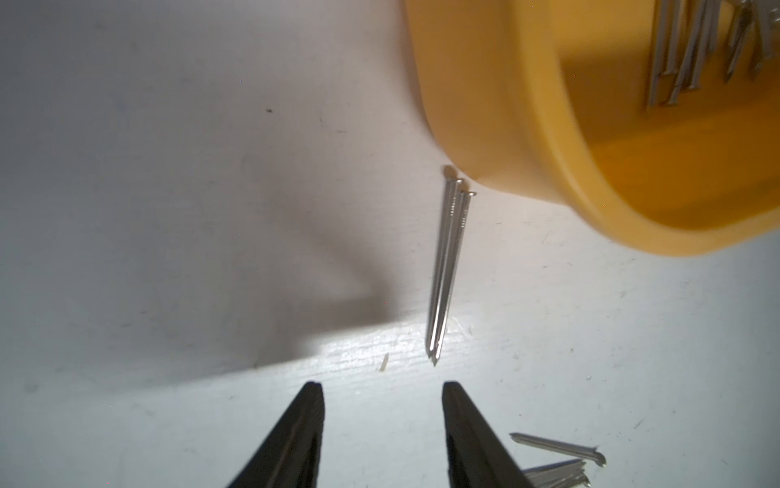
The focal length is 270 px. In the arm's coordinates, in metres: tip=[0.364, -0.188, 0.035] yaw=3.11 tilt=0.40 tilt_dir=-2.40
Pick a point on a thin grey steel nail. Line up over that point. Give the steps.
Thin grey steel nail: pixel (453, 181)
Spot straight below the gripper: (371, 355)
Gap right in the image ~ 0.034 m
Gap up in the image ~ 0.068 m
Image right, in the arm's axes = (cos(yaw), sin(yaw)) = (cos(3.11), sin(3.11)) = (-1.000, 0.032)
Image up, in the arm's axes = (-sin(yaw), cos(yaw)) = (-0.032, -1.000)
Move = gap right * image right + gap up * image up = 0.034 * (-1.000, 0.032) + 0.068 * (-0.032, -1.000) = (-0.036, -0.067) m
Goal = tip + move = (0.364, -0.188) + (-0.036, -0.067) = (0.328, -0.255) m
Distance to move = sqrt((-0.036)**2 + (-0.067)**2) = 0.076 m
Lined up to begin with (within 0.02 m)? 0.076 >= 0.02, so no
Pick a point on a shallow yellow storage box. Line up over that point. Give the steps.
Shallow yellow storage box: pixel (532, 72)
Spot straight below the gripper: (371, 355)
Gap right in the image ~ 0.008 m
Gap up in the image ~ 0.082 m
Image right, in the arm's axes = (cos(yaw), sin(yaw)) = (cos(3.11), sin(3.11)) = (-1.000, 0.032)
Image up, in the arm's axes = (-sin(yaw), cos(yaw)) = (-0.032, -1.000)
Move = gap right * image right + gap up * image up = 0.008 * (-1.000, 0.032) + 0.082 * (-0.032, -1.000) = (-0.011, -0.082) m
Goal = tip + move = (0.364, -0.188) + (-0.011, -0.082) = (0.353, -0.270) m
Distance to move = sqrt((-0.011)**2 + (-0.082)**2) = 0.083 m
Lined up to begin with (within 0.02 m)? 0.083 >= 0.02, so no
